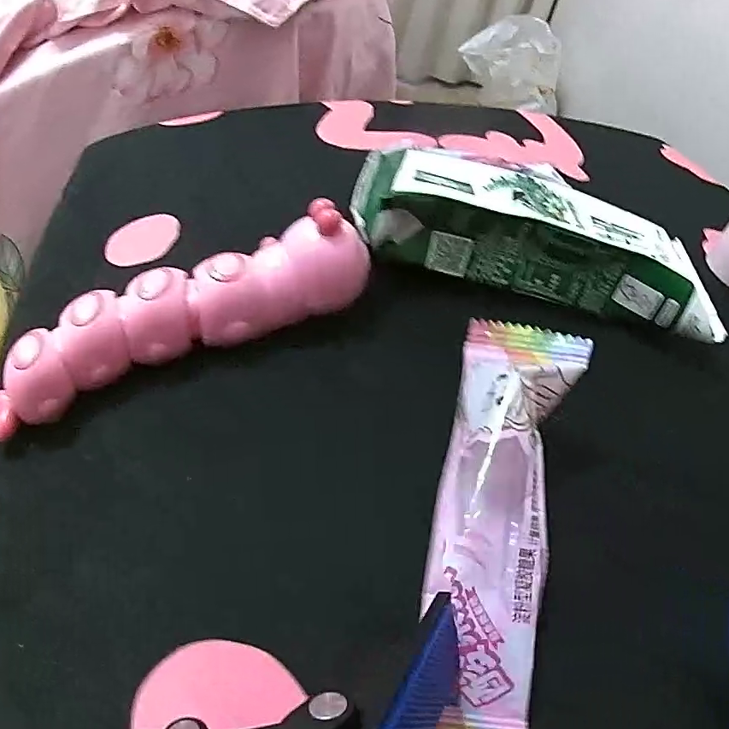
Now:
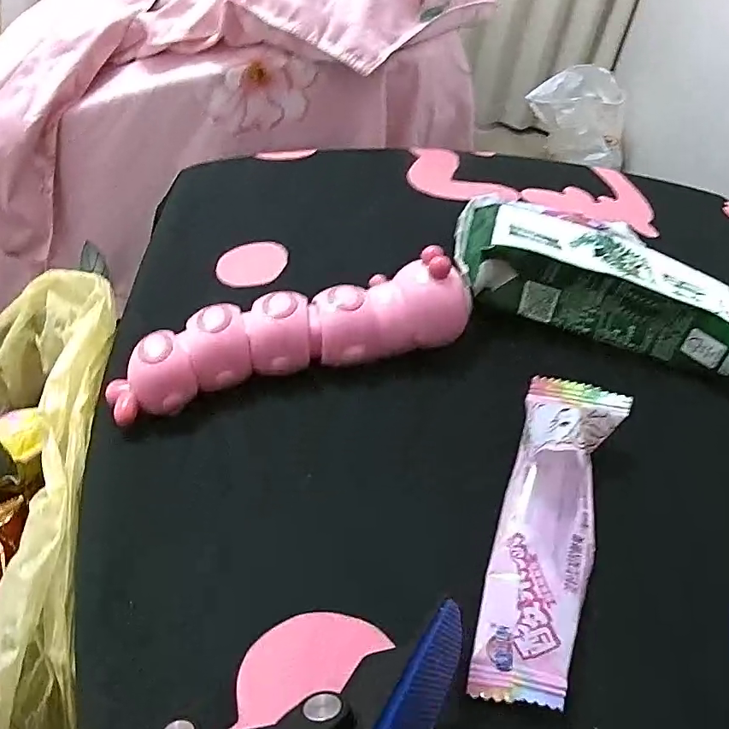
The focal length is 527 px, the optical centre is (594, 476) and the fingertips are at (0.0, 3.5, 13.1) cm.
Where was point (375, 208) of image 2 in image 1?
[281, 167]
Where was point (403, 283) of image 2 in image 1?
[290, 243]
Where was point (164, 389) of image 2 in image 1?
[38, 395]
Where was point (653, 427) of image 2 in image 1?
[592, 392]
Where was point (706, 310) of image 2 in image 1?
[640, 254]
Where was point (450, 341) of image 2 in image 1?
[347, 305]
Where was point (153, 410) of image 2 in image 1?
[30, 420]
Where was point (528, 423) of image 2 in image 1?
[463, 391]
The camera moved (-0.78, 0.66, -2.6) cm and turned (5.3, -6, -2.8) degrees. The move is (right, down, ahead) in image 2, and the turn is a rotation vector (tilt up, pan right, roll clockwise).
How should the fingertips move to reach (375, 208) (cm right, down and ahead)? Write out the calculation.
Same point in image 1: (281, 167)
Lens distortion: too large to triangulate
Depth ≈ 26.3 cm
Right of the camera ≈ -13.0 cm
Down from the camera ≈ -15.9 cm
From the fingertips = (right, down, depth) − fingertips = (-13.0, -15.9, 26.3) − (0.0, 3.5, 13.1) = (-13.0, -19.4, 13.2) cm
Would closing now pinch that exact spot? no
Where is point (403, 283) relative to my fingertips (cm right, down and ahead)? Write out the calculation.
Same point in image 1: (290, 243)
Lens distortion: too large to triangulate
Depth ≈ 17.8 cm
Right of the camera ≈ -7.1 cm
Down from the camera ≈ -7.2 cm
From the fingertips = (right, down, depth) − fingertips = (-7.1, -7.2, 17.8) − (0.0, 3.5, 13.1) = (-7.1, -10.7, 4.7) cm
Would closing now pinch that exact spot? no
